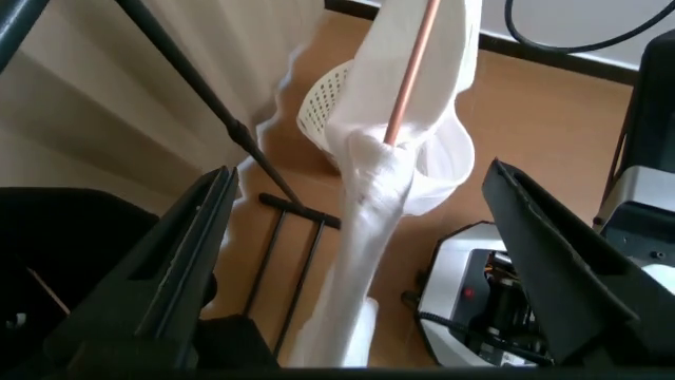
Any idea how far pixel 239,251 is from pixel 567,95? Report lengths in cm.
The distance is about 149.4 cm.
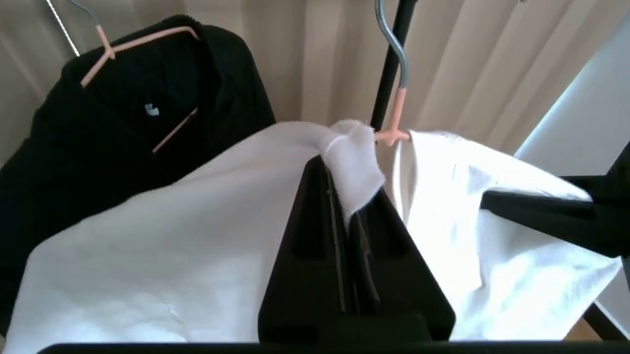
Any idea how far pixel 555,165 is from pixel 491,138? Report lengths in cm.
The distance is about 39.9 cm.
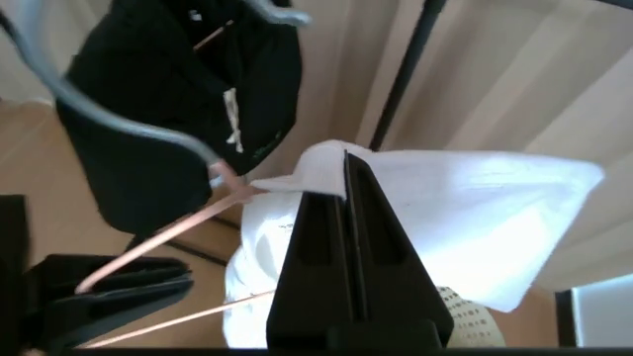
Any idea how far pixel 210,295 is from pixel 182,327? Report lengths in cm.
The distance is about 14.4 cm.
